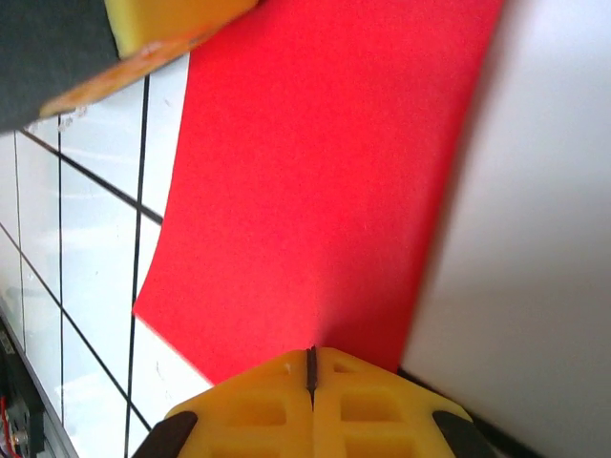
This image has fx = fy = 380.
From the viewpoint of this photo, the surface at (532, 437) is seven centimetres away.
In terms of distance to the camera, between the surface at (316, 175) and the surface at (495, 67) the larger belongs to the surface at (316, 175).
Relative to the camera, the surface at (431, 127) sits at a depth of seven centimetres.
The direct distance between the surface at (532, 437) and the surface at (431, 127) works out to six centimetres.
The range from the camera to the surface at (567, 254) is six centimetres.
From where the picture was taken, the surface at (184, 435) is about six centimetres away.
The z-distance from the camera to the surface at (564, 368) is six centimetres.
